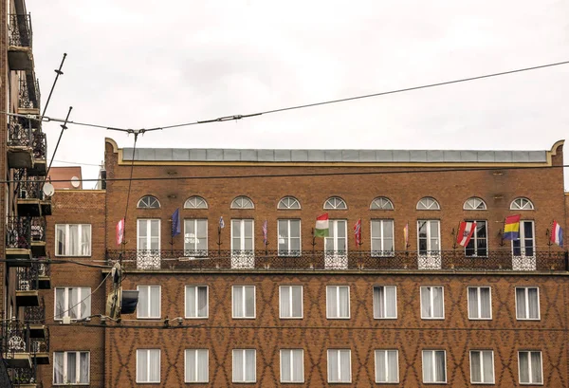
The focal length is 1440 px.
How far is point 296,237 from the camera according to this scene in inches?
2911

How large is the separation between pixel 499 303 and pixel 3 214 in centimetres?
3619

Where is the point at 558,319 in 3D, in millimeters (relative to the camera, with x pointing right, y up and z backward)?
(13834, -6330, -72688)

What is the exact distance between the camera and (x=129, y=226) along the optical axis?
7288 cm

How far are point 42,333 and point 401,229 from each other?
84.7ft

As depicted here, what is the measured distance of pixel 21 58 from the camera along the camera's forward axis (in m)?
46.3

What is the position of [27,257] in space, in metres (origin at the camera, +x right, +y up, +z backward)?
(-8.26, -2.04, -46.09)

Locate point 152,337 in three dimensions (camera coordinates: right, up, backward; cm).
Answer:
(-655, -709, -7112)

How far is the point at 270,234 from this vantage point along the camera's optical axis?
7369 centimetres

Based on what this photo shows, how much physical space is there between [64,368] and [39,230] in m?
17.8

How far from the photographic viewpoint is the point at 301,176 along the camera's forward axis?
73.8 metres

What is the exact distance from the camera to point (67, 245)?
72.7m

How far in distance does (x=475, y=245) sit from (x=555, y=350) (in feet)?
22.0

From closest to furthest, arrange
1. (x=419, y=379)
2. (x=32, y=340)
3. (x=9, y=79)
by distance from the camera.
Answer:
(x=9, y=79) → (x=32, y=340) → (x=419, y=379)

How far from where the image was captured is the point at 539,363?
72.3 m

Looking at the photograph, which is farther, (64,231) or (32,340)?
(64,231)

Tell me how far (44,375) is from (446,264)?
69.0 ft

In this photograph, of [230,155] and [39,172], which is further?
[230,155]

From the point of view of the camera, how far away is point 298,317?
72250mm

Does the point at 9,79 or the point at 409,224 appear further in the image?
the point at 409,224

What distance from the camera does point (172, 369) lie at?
71125 mm

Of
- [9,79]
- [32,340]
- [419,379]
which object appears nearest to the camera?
[9,79]

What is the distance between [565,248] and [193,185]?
764 inches
